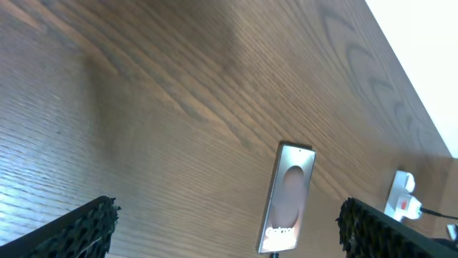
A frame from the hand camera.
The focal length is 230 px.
jaw tips to the phone at pixel x=295, y=160 forward along the tool axis: 224 millimeters
TCP lateral offset to the phone at pixel x=295, y=160: right 98 millimeters
